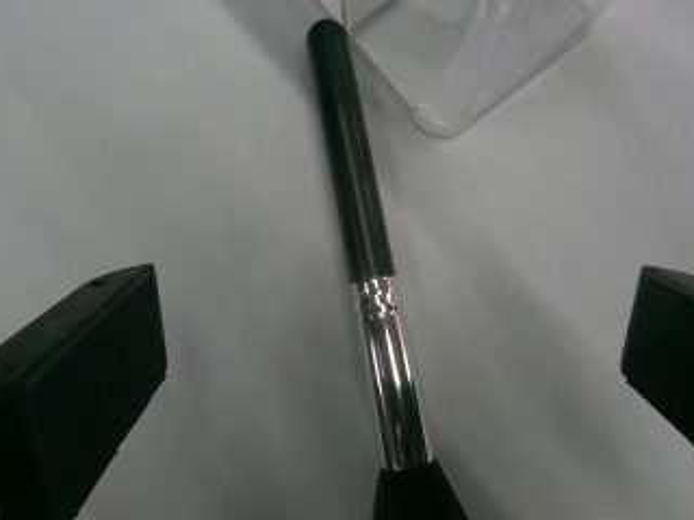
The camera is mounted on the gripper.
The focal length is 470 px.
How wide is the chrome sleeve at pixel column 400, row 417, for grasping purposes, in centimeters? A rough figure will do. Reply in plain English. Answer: Side to side, the width of the chrome sleeve at pixel column 400, row 417 is about 1 centimeter.
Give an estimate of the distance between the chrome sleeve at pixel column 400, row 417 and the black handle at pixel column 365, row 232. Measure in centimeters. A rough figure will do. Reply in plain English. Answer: The estimated distance from the black handle at pixel column 365, row 232 to the chrome sleeve at pixel column 400, row 417 is 5 centimeters.
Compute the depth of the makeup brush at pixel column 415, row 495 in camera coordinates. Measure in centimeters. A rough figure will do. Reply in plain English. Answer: The camera sees the makeup brush at pixel column 415, row 495 at a depth of 12 centimeters.
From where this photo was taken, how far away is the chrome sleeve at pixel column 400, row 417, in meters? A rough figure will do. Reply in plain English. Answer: In camera coordinates, the chrome sleeve at pixel column 400, row 417 has a depth of 0.12 meters.
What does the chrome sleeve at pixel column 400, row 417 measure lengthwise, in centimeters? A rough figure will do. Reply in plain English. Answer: The true length of the chrome sleeve at pixel column 400, row 417, not its pixel size, is 5 centimeters.
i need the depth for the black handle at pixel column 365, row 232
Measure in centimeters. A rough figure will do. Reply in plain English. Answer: In this image, the depth of the black handle at pixel column 365, row 232 is roughly 13 centimeters.
